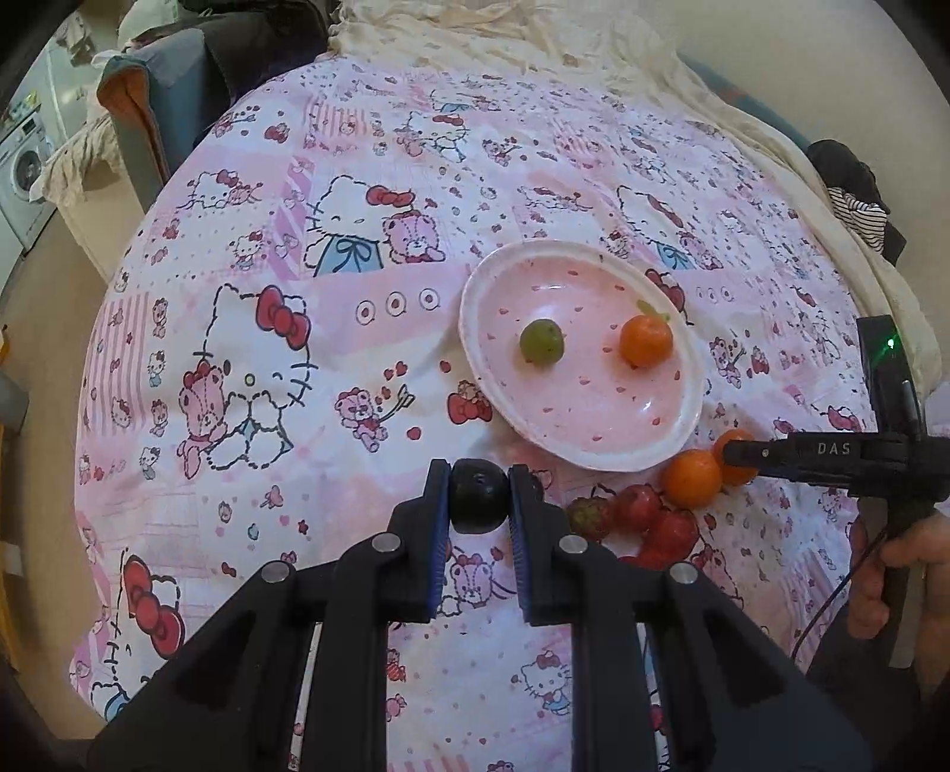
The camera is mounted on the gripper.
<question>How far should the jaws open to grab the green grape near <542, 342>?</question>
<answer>~3.1 centimetres.</answer>
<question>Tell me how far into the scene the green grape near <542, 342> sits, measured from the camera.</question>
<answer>~24.2 centimetres.</answer>
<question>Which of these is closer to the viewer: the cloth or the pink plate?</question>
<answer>The cloth.</answer>
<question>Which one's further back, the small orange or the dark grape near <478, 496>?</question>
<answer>The small orange.</answer>
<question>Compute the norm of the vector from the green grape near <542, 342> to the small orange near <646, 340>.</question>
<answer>~8.5 centimetres.</answer>
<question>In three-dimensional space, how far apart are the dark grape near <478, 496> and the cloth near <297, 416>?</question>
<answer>~14.2 centimetres.</answer>
